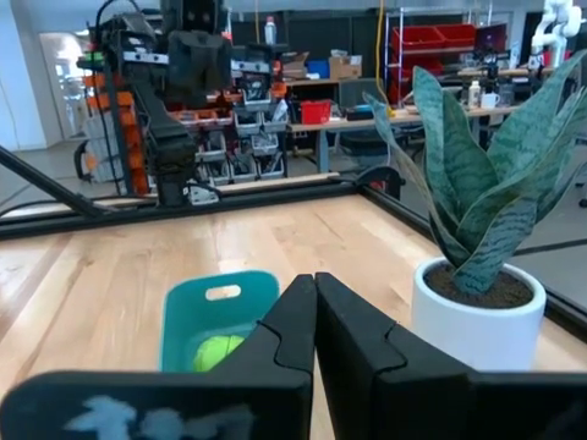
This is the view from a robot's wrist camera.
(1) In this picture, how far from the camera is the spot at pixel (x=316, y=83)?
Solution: around 350.2 cm
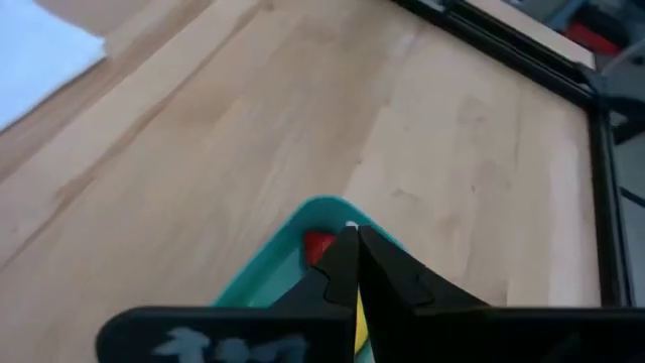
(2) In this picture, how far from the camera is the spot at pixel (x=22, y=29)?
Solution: around 28.6 cm
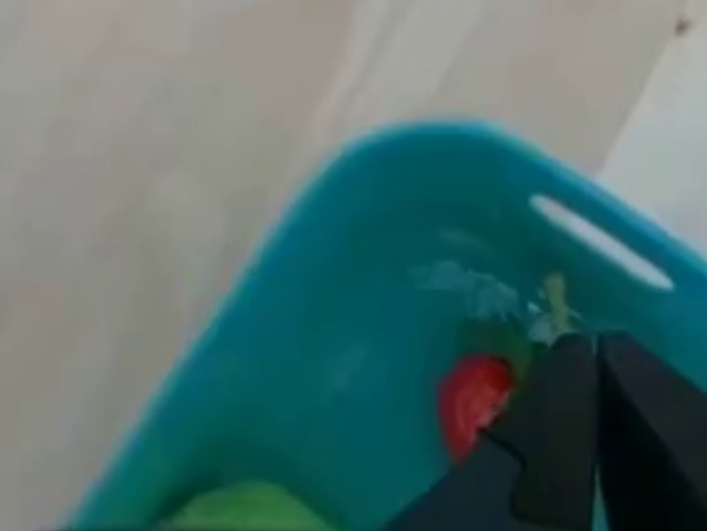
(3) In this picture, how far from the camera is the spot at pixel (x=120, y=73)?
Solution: around 20.7 cm
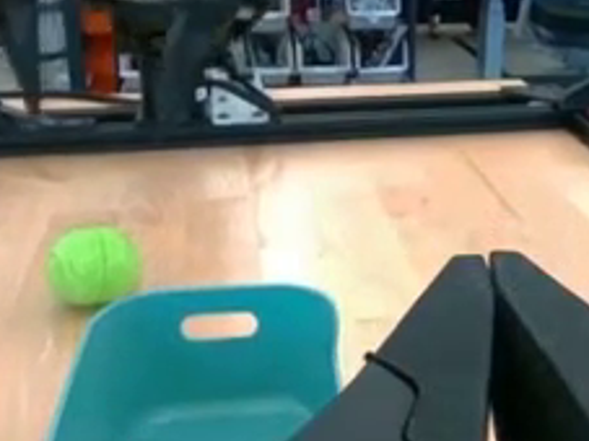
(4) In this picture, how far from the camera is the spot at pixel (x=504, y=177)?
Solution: around 66.2 cm
